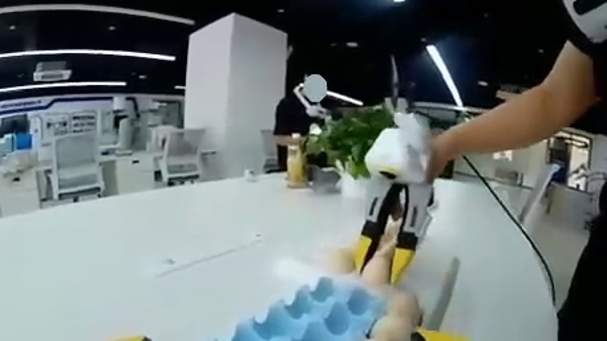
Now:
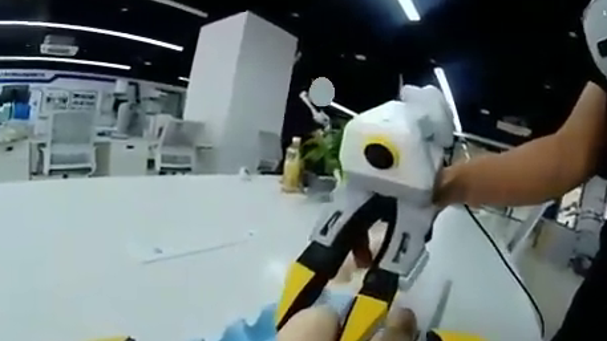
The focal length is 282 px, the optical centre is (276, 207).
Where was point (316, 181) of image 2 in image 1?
[320, 173]
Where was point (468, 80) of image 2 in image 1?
[461, 53]
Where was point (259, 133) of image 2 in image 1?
[261, 132]
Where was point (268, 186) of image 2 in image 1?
[274, 184]
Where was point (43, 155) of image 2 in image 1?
[50, 181]
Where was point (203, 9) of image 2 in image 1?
[190, 17]
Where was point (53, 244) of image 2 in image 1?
[71, 267]
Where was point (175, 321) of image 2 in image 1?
[192, 326]
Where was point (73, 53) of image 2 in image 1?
[67, 77]
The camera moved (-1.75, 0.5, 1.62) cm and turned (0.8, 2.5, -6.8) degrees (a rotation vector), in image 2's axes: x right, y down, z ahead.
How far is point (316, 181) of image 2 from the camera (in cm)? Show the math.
In image 1: (320, 173)
Lens distortion: small
With the camera's turn undone = (320, 173) rotated by (-0.8, -2.5, 6.8) degrees = (311, 182)
Shift in x = 311 - 316 = -5 px, too small to triangulate
Depth by eye ≈ 109.1 cm
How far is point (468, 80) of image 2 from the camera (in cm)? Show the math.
In image 1: (461, 53)
Lens distortion: too large to triangulate
Depth by eye ≈ 331.4 cm
